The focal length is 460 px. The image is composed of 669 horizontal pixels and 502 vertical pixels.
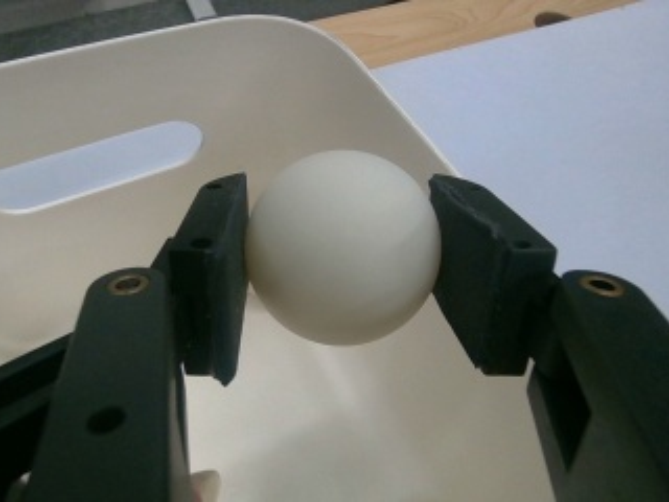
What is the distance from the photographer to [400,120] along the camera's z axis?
0.14 m

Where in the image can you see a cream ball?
(343, 247)

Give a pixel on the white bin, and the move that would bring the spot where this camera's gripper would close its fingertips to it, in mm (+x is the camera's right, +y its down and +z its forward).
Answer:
(21, 116), offset (-100, -39, 34)

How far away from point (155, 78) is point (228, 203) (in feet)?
0.29

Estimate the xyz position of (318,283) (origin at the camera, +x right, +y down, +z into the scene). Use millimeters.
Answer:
(-4, 7, 97)

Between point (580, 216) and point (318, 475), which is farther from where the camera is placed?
point (580, 216)

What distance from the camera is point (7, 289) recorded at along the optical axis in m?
0.19

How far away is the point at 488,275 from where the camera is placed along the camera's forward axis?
87 millimetres

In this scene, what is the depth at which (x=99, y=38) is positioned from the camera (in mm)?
1326

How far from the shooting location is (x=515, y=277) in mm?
83

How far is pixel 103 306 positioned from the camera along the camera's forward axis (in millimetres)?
69

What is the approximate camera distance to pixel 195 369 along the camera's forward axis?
87mm

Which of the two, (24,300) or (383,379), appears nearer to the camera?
(24,300)

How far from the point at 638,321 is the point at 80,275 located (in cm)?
21.4

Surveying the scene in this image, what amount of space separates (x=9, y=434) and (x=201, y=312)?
0.110 feet

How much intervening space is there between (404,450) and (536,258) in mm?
175

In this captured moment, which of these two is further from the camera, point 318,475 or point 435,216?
point 318,475

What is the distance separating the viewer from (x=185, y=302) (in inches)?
3.23

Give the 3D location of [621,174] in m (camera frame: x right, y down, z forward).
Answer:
(0.215, -0.057, 0.351)
